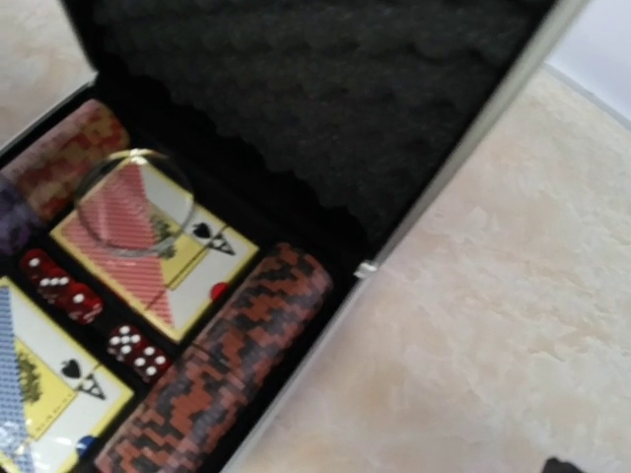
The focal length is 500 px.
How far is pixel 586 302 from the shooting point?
32.4 centimetres

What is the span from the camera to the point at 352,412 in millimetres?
260

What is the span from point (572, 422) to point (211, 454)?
0.22 m

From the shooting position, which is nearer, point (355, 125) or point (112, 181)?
point (355, 125)

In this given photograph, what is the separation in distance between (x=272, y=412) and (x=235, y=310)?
50mm

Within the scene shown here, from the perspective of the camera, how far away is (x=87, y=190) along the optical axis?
257mm

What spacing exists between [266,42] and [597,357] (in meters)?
0.29

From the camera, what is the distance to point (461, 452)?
10.28 inches

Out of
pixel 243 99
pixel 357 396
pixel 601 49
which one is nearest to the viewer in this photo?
pixel 243 99

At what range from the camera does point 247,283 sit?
0.24 metres

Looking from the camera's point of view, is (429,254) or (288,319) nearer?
(288,319)

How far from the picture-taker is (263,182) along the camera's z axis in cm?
26.3

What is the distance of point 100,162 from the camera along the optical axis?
0.858ft

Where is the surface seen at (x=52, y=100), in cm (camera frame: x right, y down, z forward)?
(-17.4, -9.2, 31.1)

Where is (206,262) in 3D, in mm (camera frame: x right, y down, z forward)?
(-53, 13, 254)

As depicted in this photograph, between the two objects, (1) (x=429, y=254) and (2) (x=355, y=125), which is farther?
(1) (x=429, y=254)

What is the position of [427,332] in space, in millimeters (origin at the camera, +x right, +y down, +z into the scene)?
(69, 56, 290)

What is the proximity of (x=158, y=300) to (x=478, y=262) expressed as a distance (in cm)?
20.2

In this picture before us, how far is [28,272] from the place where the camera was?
0.774 feet

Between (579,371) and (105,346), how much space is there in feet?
0.94

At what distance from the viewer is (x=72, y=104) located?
274 mm

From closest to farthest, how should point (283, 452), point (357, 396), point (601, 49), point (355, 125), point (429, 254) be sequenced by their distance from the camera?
point (355, 125) < point (283, 452) < point (357, 396) < point (429, 254) < point (601, 49)

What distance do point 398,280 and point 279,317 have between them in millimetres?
99
